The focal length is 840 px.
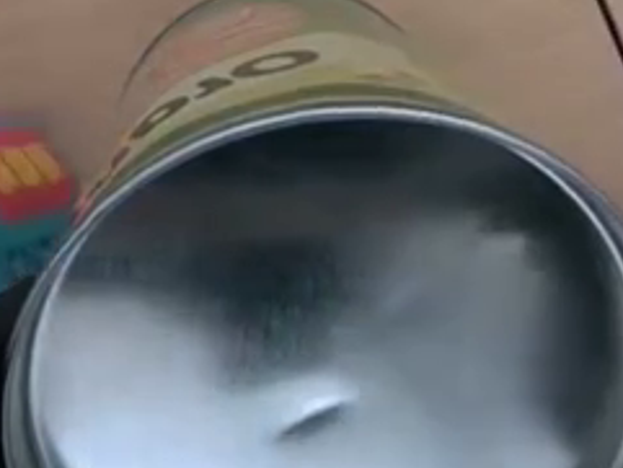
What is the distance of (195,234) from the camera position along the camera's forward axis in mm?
82

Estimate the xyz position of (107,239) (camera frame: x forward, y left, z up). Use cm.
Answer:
(7.9, 1.9, 0.0)

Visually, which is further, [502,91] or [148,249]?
[502,91]

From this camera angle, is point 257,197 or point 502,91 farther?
point 502,91

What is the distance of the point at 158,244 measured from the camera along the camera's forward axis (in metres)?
0.081

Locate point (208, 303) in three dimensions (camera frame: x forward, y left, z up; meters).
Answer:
(0.084, 0.010, -0.007)

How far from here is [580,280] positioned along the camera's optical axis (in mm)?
84

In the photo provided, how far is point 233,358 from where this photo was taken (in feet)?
0.280

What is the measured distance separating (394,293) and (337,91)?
21 mm

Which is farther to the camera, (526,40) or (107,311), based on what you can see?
(526,40)

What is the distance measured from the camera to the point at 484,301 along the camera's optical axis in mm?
86

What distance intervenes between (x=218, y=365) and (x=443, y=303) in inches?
0.91

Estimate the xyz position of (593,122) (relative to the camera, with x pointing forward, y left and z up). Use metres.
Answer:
(0.186, -0.061, 0.024)

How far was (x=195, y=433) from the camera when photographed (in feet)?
0.279

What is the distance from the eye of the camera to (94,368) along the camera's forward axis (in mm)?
81

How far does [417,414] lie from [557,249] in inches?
0.85

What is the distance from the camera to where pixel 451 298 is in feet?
0.281

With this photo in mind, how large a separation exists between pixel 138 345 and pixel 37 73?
13.2 centimetres

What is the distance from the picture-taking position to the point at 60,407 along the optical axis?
8.0 centimetres

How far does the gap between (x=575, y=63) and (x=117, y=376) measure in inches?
5.41
